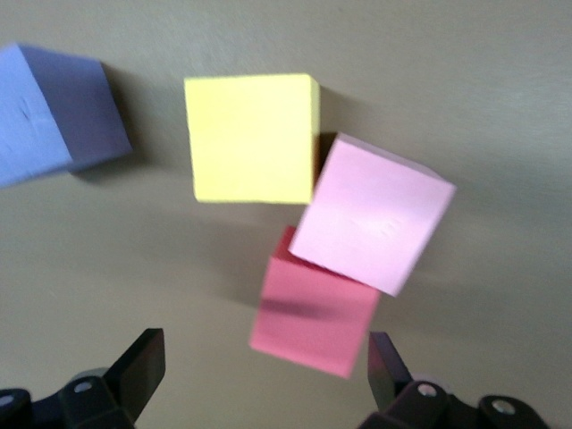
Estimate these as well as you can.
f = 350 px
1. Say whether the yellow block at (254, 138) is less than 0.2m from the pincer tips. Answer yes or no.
Yes
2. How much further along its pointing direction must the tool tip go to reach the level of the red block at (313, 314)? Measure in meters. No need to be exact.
About 0.03m
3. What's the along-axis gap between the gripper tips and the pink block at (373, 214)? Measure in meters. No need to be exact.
About 0.01m
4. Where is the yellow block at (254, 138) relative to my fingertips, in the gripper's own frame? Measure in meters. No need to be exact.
Left by 0.01m, then up by 0.10m, then forward by 0.01m
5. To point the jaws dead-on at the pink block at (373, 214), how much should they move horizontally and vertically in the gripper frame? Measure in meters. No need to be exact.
Right by 0.05m, then up by 0.06m
